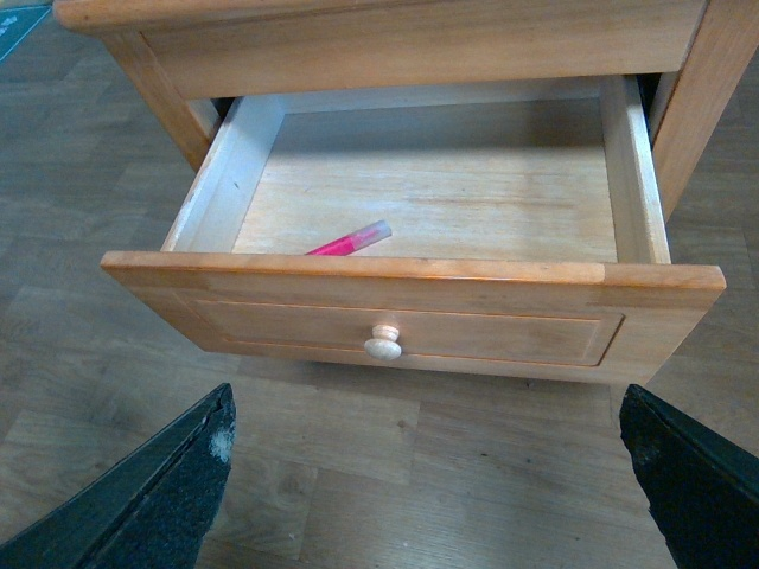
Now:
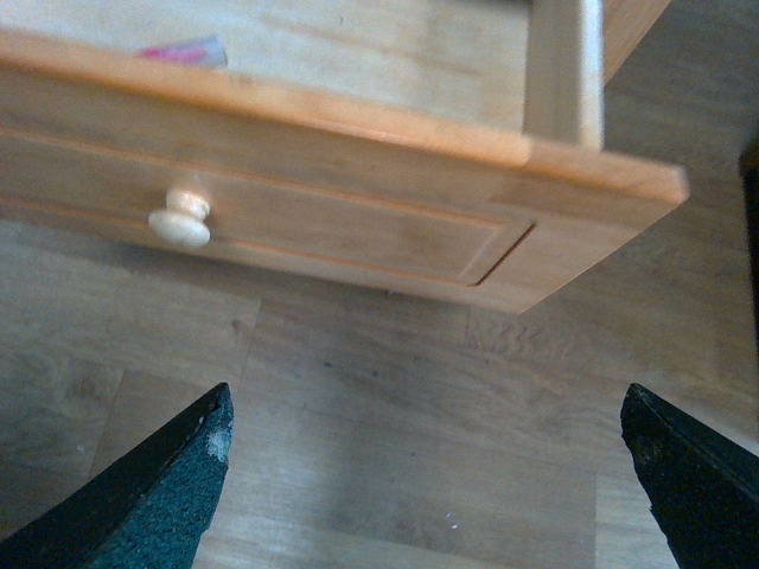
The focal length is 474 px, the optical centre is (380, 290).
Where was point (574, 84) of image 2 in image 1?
[641, 210]
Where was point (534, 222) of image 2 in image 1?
[623, 314]
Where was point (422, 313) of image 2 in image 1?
[565, 401]
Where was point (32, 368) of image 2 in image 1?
[253, 470]
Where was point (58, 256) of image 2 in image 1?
[265, 381]
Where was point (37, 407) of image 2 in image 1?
[258, 501]
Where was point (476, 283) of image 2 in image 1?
[596, 364]
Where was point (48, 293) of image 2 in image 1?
[259, 410]
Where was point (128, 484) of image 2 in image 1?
on the gripper
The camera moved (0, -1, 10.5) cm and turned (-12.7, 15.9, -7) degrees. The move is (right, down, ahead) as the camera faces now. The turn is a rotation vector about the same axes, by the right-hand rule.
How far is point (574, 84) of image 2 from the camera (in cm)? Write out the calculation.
In image 1: (641, 210)
Lens distortion: small
With the camera's turn undone = (641, 210) rotated by (12.7, -15.9, 7) degrees = (511, 135)
Parallax in x = 511 − 574 = -63 px
Pixels from centre = 511 − 380 = 131 px
Depth = (focal length × move right − pixels from centre × move ahead) / parallax = (474 × 0 − 131 × 10.5) / (-63) = (0 − 1375.5) / (-63) = -1375.5 / (-63) = 21.8 cm
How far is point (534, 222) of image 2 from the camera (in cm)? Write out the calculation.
In image 1: (623, 314)
Lens distortion: small
With the camera's turn undone = (623, 314) rotated by (12.7, -15.9, 7) degrees = (477, 230)
Parallax in x = 477 − 534 = -57 px
Pixels from centre = 477 − 380 = 97 px
Depth = (focal length × move right − pixels from centre × move ahead) / parallax = (474 × 0 − 97 × 10.5) / (-57) = (0 − 1018.5) / (-57) = -1018.5 / (-57) = 17.9 cm
